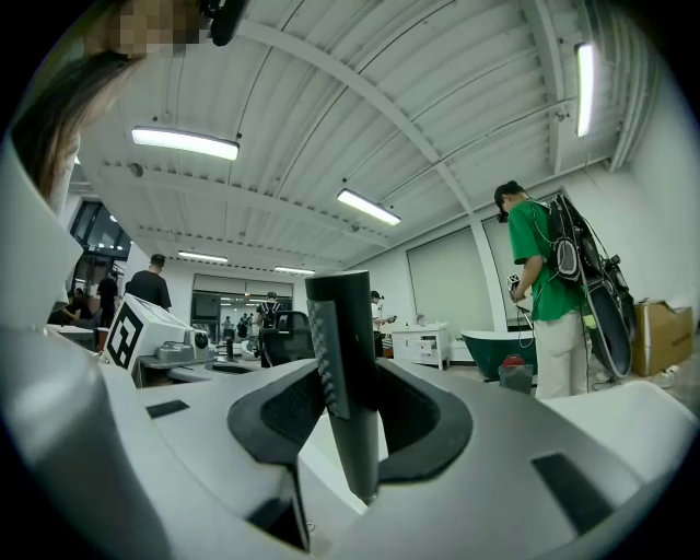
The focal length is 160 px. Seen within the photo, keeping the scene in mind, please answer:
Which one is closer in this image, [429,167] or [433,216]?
[429,167]

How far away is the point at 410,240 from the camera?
12.366 feet

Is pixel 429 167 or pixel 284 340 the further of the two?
pixel 429 167

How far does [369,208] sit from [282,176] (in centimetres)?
127.1

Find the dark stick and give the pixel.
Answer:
[345,372]

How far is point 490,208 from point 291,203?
3.572 meters

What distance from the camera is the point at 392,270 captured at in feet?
13.366

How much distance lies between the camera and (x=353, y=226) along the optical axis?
277.1cm

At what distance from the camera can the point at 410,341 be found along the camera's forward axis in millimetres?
2848

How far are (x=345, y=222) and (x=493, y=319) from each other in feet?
10.496

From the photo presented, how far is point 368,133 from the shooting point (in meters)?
1.475

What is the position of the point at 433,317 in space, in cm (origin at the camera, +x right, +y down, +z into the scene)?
(169.9, 82.1, 321.7)

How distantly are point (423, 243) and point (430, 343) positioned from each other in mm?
2166

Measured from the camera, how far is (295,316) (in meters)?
1.259

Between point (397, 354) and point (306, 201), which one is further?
point (397, 354)

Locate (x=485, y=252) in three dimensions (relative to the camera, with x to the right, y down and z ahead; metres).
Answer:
(2.383, -0.479, 2.491)

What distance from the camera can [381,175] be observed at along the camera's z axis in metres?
2.082

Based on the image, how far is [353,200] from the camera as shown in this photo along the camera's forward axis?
2.075 m
